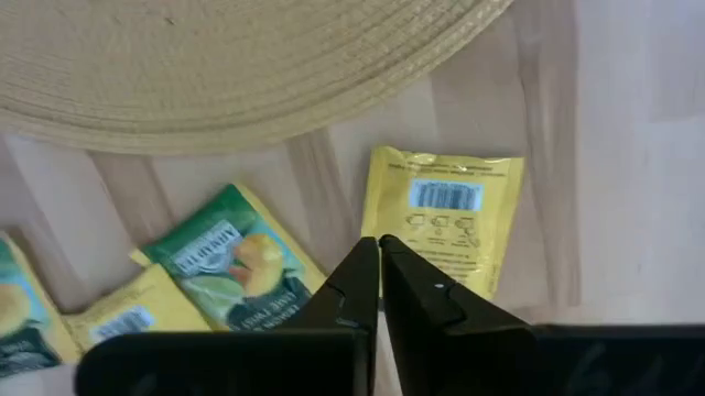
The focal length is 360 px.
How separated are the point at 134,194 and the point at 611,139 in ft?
0.742

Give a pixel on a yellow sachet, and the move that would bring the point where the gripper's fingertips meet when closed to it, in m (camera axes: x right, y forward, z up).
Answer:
[451, 218], offset (0.035, 0.056, 0.008)

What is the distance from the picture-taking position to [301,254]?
0.580 ft

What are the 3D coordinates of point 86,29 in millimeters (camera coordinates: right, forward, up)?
(-114, 153, 72)

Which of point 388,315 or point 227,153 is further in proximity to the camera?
point 227,153

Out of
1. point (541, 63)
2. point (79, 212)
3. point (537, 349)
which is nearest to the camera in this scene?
point (537, 349)

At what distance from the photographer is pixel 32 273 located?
0.596 feet

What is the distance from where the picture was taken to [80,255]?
182 millimetres

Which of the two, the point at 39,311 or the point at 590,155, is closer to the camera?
the point at 590,155

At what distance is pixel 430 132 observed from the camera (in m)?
0.165

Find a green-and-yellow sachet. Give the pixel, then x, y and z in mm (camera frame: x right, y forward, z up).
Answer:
(225, 264), at (-62, 177, -34)

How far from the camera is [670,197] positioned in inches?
6.78

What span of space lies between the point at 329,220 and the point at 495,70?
101mm

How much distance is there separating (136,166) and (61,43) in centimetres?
6.0

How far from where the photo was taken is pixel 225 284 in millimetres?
180

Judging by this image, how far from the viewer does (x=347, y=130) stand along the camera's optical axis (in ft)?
0.550

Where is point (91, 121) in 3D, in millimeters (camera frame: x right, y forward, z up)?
(-122, 167, 35)

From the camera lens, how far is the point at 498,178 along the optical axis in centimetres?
16.3

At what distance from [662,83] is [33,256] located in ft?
1.005
